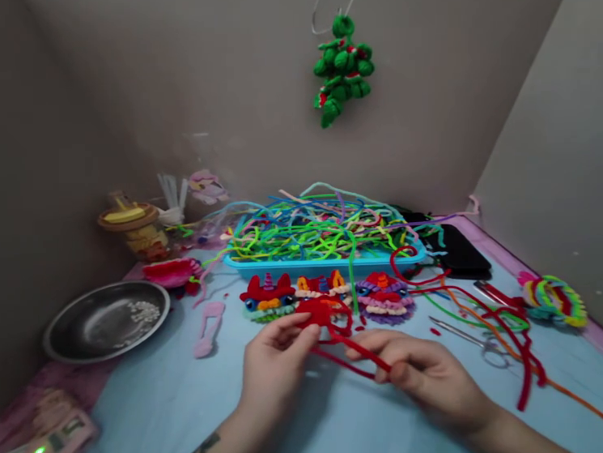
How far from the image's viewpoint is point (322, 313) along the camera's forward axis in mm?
317

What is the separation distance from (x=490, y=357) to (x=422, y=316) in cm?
9.6

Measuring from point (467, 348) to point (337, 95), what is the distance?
0.523m

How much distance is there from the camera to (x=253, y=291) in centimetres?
41.6

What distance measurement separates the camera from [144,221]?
1.470ft

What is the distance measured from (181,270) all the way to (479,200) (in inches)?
25.50

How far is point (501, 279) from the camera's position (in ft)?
1.484

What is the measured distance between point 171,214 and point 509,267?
2.342ft

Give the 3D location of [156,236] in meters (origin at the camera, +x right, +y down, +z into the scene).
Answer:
(-0.266, 0.022, 0.481)

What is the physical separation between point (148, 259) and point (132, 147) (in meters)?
0.340

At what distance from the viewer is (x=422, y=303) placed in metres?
0.421

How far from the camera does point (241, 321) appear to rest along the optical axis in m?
0.415

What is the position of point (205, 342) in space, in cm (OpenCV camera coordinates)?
(-13.3, 21.4, 37.5)

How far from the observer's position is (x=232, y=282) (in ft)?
1.622

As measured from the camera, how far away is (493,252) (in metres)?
0.522

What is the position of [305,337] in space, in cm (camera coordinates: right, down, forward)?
(0.5, 16.5, 29.7)

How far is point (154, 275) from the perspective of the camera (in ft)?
1.479

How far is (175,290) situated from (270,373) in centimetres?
27.4
